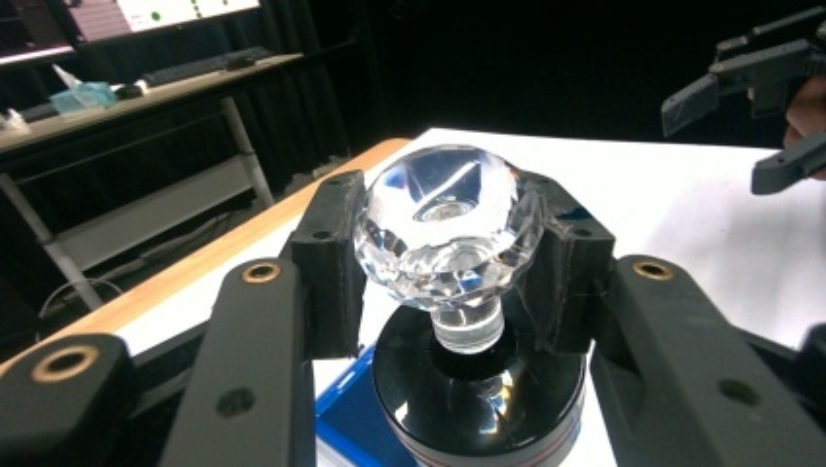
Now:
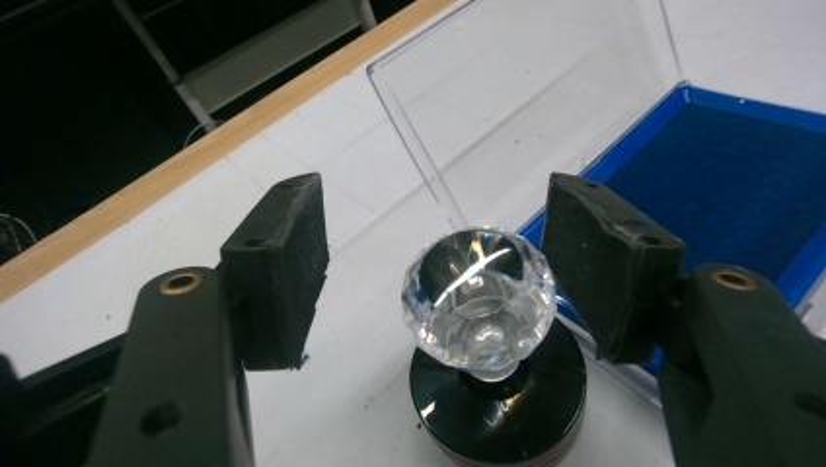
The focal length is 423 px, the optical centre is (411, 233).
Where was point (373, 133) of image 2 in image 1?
hidden
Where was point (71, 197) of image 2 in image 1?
out of view
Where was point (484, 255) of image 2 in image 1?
moved
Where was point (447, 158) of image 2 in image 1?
hidden
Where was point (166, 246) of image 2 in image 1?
hidden
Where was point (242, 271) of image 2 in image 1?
on the gripper
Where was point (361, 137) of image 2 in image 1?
hidden
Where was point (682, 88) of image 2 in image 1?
hidden
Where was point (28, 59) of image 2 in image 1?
out of view
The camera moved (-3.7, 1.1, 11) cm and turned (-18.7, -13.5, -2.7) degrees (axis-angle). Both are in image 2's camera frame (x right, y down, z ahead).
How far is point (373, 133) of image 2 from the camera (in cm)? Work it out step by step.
In image 1: hidden, so can't triangulate
Depth ≈ 27.7 cm
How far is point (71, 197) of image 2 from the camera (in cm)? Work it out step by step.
In image 1: out of view, so can't triangulate
Depth ≈ 145.7 cm
